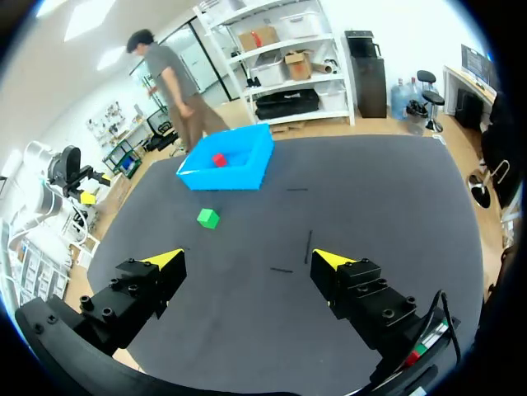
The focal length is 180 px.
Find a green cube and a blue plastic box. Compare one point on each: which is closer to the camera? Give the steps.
Green cube: at (209, 219), depth ~ 34.8 cm
Blue plastic box: at (245, 148), depth ~ 49.7 cm
Comparison: 34.8 < 49.7
Answer: green cube
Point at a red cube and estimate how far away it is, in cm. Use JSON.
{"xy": [218, 158], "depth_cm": 47.0}
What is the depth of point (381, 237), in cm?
21.4
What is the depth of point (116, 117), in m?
3.182
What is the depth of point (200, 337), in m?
0.209
